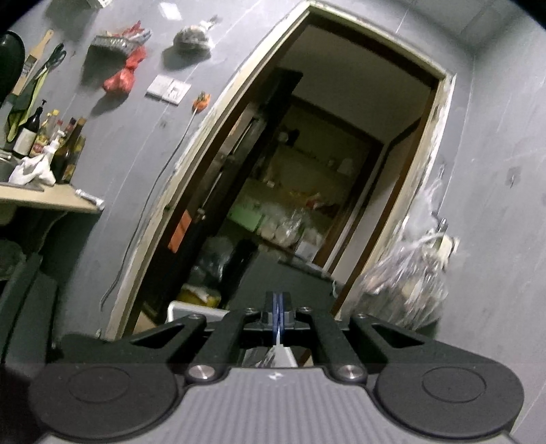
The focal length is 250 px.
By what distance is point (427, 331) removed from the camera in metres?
0.541

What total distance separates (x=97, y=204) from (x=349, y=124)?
1985 millimetres

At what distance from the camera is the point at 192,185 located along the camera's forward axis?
86.8cm

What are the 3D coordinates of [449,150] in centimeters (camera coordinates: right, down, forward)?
(65.5, -33.3, 76.1)

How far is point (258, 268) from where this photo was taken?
1.162 m

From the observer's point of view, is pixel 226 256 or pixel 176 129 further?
pixel 226 256

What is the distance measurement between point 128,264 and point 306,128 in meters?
1.829

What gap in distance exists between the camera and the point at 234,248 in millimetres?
1867

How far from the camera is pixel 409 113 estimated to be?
1.463 m

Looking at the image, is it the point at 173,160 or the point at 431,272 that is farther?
the point at 173,160

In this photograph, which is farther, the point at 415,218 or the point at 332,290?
the point at 332,290

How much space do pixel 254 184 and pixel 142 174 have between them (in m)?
1.309

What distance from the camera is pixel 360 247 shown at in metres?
1.546

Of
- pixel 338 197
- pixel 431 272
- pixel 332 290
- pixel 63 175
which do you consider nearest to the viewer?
pixel 431 272

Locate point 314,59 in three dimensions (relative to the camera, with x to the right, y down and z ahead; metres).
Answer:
(0.258, -1.231, 1.415)

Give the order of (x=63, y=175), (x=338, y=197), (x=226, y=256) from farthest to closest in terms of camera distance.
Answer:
(x=338, y=197), (x=226, y=256), (x=63, y=175)

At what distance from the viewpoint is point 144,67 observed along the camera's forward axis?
75.5cm

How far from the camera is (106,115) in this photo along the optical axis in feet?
2.491

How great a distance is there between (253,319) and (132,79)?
108.1 cm

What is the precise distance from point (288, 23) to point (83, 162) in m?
1.016

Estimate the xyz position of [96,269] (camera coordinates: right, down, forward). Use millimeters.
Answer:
(-684, 118, 772)

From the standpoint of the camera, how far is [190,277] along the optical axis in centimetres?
160.5

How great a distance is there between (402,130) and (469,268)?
61.89 inches
